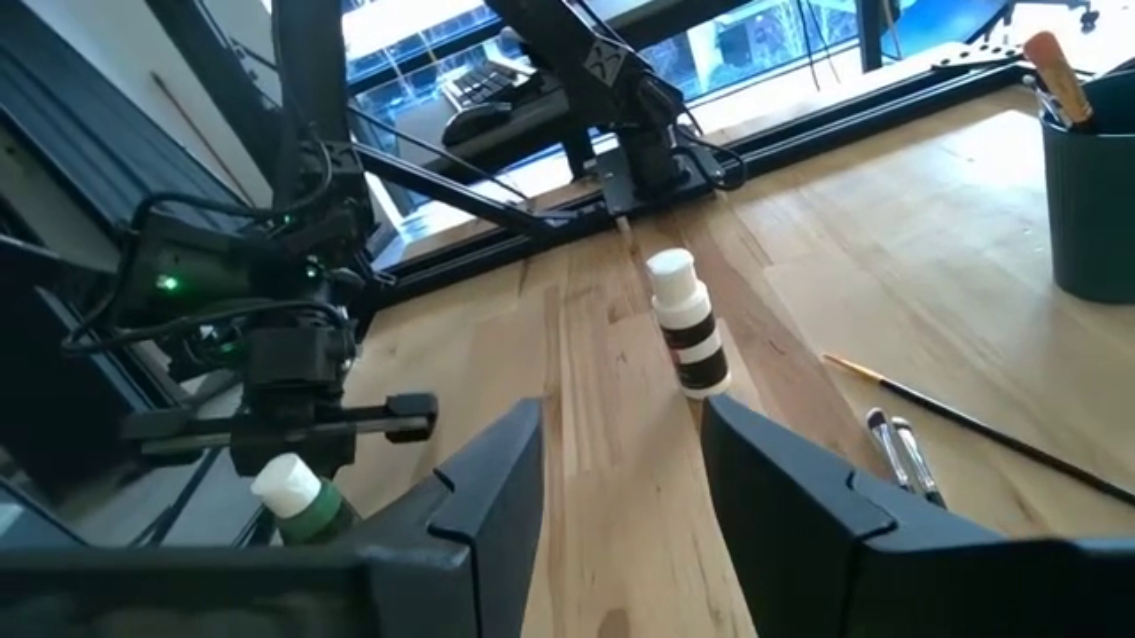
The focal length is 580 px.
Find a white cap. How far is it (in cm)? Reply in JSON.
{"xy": [286, 486], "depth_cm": 29.5}
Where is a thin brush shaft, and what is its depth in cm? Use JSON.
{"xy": [915, 397], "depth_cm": 31.6}
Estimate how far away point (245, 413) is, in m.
0.358
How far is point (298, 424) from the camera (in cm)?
35.6
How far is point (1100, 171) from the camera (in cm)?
28.0
